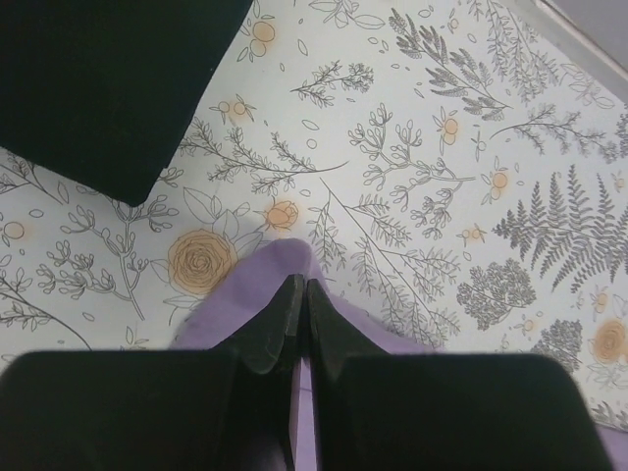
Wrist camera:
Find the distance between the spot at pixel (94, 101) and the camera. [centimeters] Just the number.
16.4
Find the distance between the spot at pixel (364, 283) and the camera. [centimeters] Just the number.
26.1
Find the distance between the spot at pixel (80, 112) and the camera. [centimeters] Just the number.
16.3
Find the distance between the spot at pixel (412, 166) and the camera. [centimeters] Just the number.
26.0
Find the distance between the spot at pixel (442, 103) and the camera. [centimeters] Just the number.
26.0
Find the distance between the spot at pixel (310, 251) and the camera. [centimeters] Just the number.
24.5
